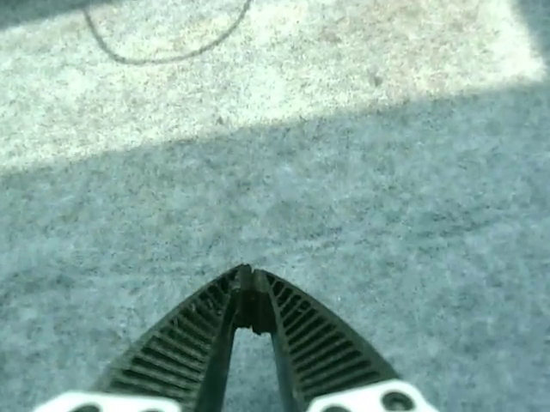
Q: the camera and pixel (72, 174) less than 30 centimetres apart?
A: Yes.
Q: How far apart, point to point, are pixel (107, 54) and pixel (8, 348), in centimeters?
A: Roughly 15.0 centimetres.
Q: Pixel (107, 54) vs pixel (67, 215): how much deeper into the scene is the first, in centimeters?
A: Roughly 3.5 centimetres.
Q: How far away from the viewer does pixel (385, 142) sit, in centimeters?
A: Roughly 16.8 centimetres.
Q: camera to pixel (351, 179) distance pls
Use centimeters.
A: Roughly 16.4 centimetres.
